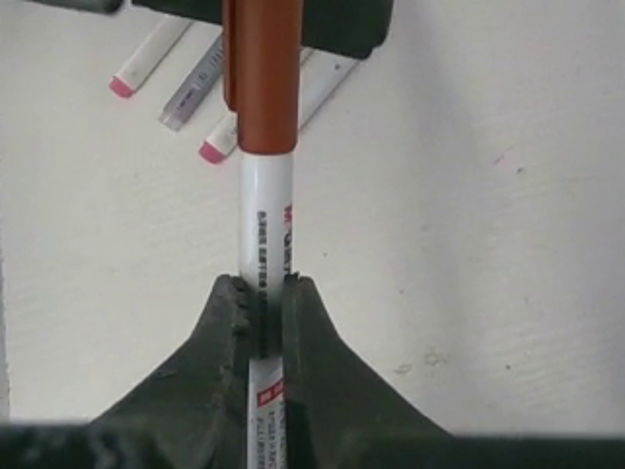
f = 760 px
Question: how far is it the point at column 561, row 300 to the point at column 553, row 417
Use cm. Round it. Digits only.
Answer: 4

Question: what is distance of the point at column 561, row 300 to the camera
Use cm. Round it. Digits only.
Answer: 29

Question: Pick the nearer of the point at column 143, row 224 and the point at column 472, row 228.
Answer: point at column 472, row 228

Question: The point at column 569, row 292 is how far from the point at column 472, row 228? Use cm. Round it. Digits only.
Answer: 4

Question: From where this photo was taken, how far away is the point at column 553, row 417? Use cm. Round it. Digits only.
Answer: 28

Question: I need the actual distance from the point at column 143, row 224 to the point at column 439, row 248, not the on-screen one. Use cm. Round it. Digits only.
Answer: 14

Question: Give me the depth of the point at column 569, row 292. Use cm. Round it. Digits only.
Answer: 29

Question: Camera distance of the point at column 439, row 248? Use cm. Round it. Digits only.
Answer: 31

